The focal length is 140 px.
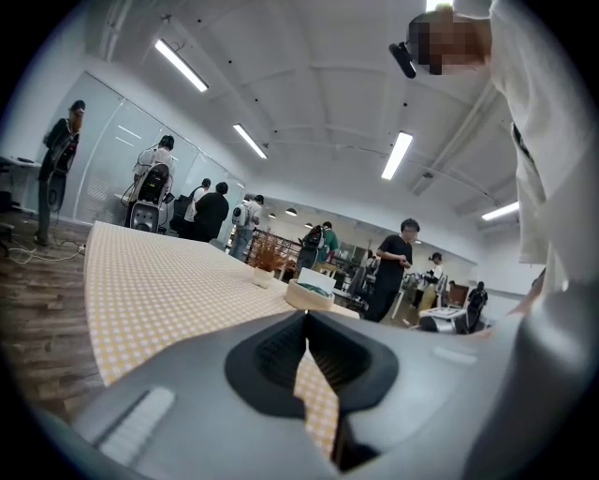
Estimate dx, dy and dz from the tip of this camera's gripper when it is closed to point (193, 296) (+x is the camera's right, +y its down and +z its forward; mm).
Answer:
(-321, 109, 219)

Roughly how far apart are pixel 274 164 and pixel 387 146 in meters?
3.408

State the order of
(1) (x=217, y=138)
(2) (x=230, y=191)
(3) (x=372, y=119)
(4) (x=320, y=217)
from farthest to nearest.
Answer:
(4) (x=320, y=217) → (2) (x=230, y=191) → (1) (x=217, y=138) → (3) (x=372, y=119)

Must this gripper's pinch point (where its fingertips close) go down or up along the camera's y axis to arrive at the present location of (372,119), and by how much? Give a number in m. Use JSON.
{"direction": "up", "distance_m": 2.401}

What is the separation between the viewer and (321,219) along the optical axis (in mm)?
4880

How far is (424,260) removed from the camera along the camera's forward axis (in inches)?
155.19

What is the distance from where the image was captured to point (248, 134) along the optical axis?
8.288 ft

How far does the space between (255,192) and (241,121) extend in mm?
2200

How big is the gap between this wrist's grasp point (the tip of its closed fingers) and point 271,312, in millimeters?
393

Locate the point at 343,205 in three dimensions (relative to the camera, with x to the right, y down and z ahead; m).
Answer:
(1.097, -0.933, 3.705)

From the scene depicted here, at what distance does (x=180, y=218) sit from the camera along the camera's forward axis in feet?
8.134

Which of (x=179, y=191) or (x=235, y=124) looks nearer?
(x=235, y=124)

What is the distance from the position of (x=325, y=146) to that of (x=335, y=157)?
0.480 m

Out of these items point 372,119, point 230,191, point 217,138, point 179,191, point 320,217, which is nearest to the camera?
point 372,119

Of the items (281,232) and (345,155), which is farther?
(281,232)

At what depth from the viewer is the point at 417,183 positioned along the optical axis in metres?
2.804

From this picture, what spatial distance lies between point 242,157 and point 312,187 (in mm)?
2434

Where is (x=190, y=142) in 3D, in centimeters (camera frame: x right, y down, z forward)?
(-253.2, -219.4, 231.2)

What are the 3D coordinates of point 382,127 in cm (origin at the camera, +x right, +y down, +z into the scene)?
(158.7, -223.7, 215.7)

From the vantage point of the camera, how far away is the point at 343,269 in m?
4.395

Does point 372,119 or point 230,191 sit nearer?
point 372,119

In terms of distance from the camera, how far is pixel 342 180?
3.762 m

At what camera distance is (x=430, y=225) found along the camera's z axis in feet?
10.097

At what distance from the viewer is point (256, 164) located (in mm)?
4593

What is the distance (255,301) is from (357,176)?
4148mm

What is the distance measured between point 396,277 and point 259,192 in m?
4.384

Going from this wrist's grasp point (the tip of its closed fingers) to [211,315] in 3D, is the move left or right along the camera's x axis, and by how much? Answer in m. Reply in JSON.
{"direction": "left", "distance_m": 0.239}
